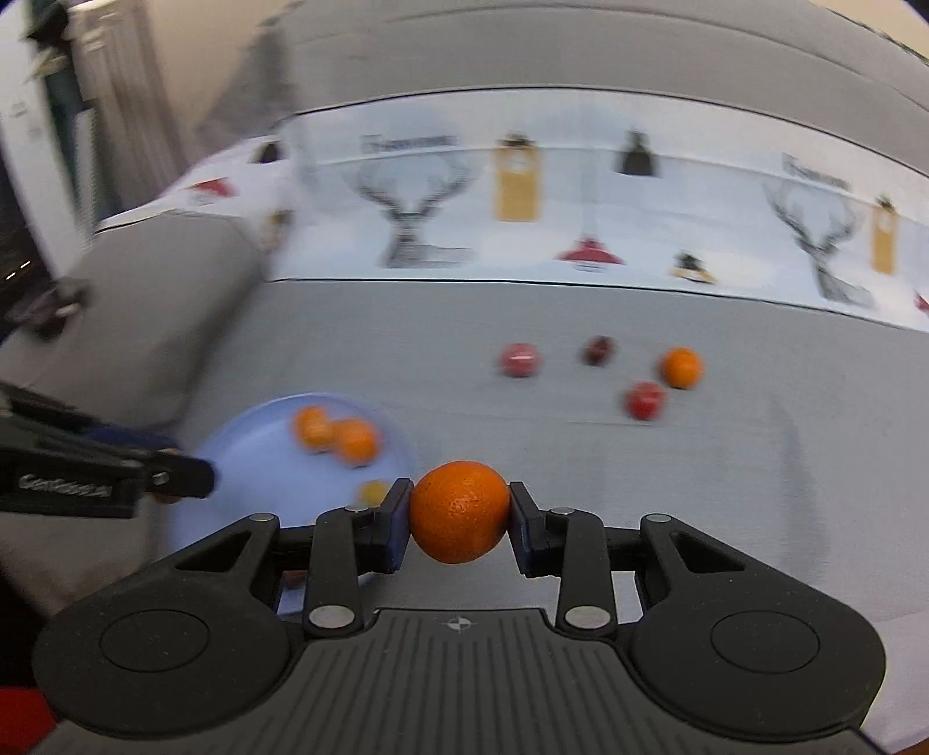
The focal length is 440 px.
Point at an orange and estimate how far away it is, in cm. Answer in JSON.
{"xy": [459, 507], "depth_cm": 12.0}
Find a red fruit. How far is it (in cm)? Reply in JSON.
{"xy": [646, 396], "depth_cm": 33.7}
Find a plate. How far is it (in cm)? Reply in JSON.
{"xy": [262, 465], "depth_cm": 34.0}
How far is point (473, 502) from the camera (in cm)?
12.1
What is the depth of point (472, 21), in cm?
43.8
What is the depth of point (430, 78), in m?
0.496
